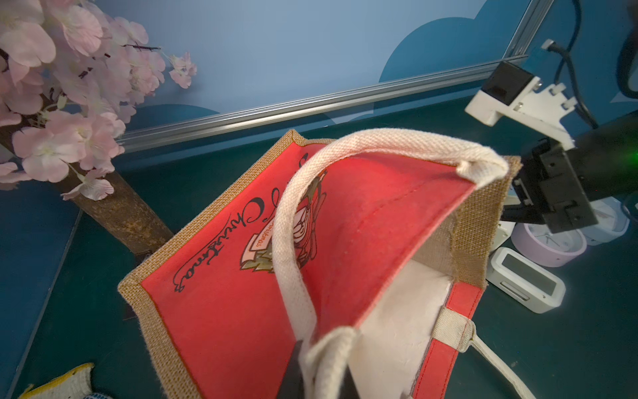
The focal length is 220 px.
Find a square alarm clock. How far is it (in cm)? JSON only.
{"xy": [519, 277], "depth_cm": 31.4}
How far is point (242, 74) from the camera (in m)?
0.47
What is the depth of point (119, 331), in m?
0.32
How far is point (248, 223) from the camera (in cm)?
20.8
